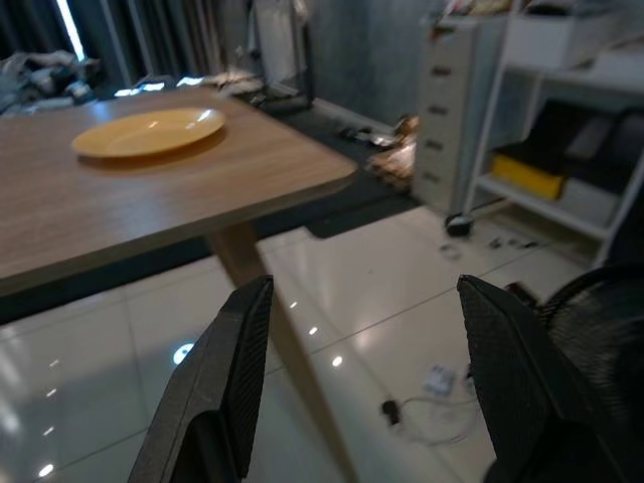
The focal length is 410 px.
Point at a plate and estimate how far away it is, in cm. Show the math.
Location: (151, 133)
Opposite edges: (73, 146), (223, 120)
Apparent size = √((223 - 73)² + (146 - 120)²) = 152 px
Physical size ≈ 20.6 cm
Depth = focal length · physical size / apparent size = 410 · 20.6 / 152 = 55.6 cm
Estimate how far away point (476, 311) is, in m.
0.089
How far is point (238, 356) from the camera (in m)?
0.077
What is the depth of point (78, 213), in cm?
39.3
